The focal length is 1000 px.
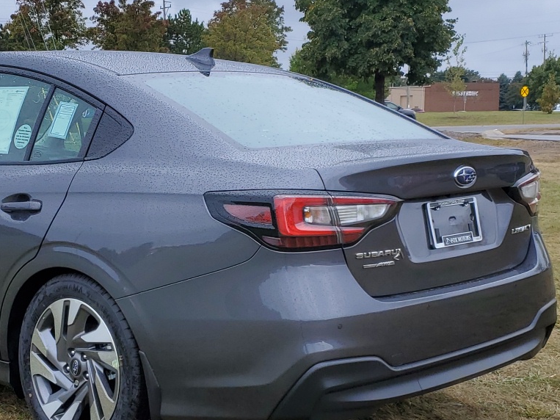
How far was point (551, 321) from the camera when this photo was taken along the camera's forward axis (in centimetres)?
399

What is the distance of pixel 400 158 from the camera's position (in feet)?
11.1

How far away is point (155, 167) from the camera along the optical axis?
3.47 meters

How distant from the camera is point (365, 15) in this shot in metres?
41.6

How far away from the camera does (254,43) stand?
219 feet

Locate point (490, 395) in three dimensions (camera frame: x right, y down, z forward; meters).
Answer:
(0.95, 0.84, 4.55)

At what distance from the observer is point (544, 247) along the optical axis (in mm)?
3998

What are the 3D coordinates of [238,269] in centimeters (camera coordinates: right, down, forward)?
(-13, 19, 314)

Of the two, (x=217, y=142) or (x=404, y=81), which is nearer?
(x=217, y=142)

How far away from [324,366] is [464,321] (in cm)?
64

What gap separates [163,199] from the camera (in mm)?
3358

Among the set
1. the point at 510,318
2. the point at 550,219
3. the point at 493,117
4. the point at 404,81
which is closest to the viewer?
the point at 510,318

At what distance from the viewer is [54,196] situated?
3.67 metres

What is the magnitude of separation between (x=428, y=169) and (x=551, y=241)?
6444mm

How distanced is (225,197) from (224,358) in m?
0.51

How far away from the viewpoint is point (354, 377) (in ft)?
10.3

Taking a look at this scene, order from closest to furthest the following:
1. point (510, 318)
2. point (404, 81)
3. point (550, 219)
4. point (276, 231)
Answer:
1. point (276, 231)
2. point (510, 318)
3. point (550, 219)
4. point (404, 81)

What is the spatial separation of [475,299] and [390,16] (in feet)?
127

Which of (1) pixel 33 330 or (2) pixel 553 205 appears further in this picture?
(2) pixel 553 205

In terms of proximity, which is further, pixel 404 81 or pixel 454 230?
pixel 404 81

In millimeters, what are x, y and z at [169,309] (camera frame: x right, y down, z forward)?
(-366, 328, 3280)

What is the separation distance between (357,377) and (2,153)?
1785mm

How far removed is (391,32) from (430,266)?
38736 mm
